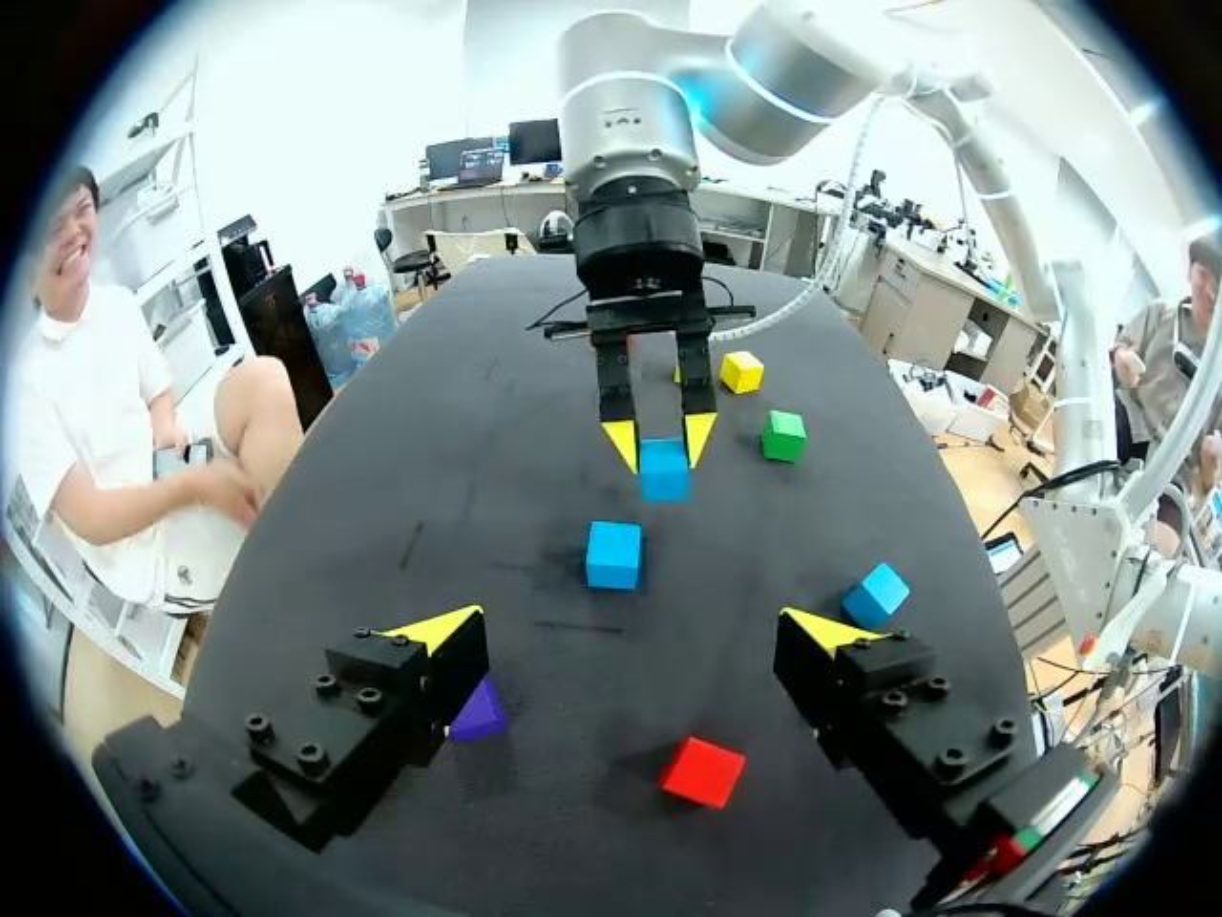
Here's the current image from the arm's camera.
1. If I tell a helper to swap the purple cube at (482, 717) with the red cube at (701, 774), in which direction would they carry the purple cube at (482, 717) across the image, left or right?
right
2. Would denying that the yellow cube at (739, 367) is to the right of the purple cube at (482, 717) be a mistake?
yes
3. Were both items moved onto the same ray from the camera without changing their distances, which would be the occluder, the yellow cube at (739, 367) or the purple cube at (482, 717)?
the purple cube
